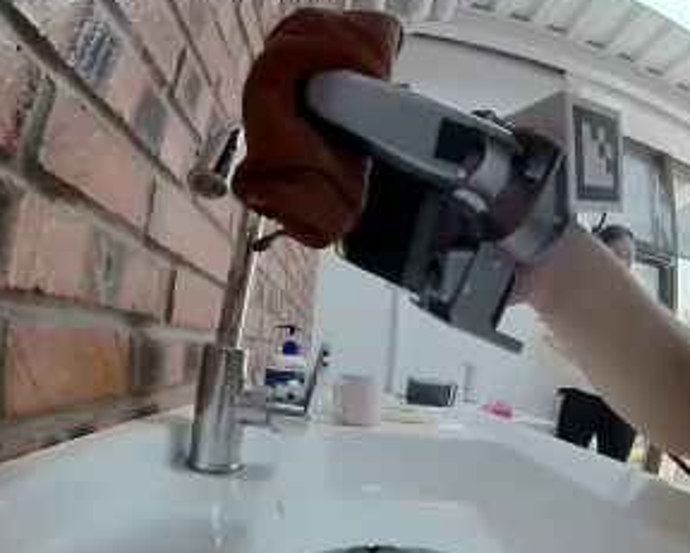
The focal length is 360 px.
Question: the spot at (156, 199) vs the spot at (264, 448), which is further away
Answer: the spot at (264, 448)

Question: At what distance from the camera does the spot at (578, 197) appear?
Answer: 18 centimeters

Question: how far apart the spot at (164, 393) and the spot at (667, 209)
Answer: 317 centimeters

Question: Quick one: the spot at (339, 286) nearer the lens than the spot at (164, 393)? Reply YES or NO.
Answer: NO

Question: Let me know whether the spot at (463, 70) is farther from the camera than 400 centimeters. Reply YES or NO.
Answer: NO

Question: Please report the distance between the lens and the spot at (667, 209).
Answer: 216 centimeters

Question: Q: distance between the spot at (463, 70) and the spot at (578, 197)?
Answer: 243 centimeters

